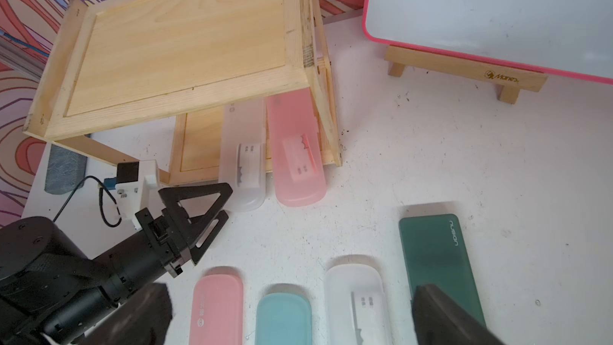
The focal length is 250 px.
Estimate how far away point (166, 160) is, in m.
0.49
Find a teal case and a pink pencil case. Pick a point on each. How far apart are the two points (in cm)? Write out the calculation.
Teal case: pixel (283, 344), depth ~ 33.2 cm
Pink pencil case: pixel (217, 308), depth ~ 35.9 cm
Gap across the image ~ 9.8 cm
Depth gap = 35.9 - 33.2 = 2.7 cm
Total distance = sqrt(gap across the image**2 + depth gap**2) = sqrt(9.8**2 + 2.7**2) = 10.2 cm
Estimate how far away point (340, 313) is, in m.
0.33
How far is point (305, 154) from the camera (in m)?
0.38
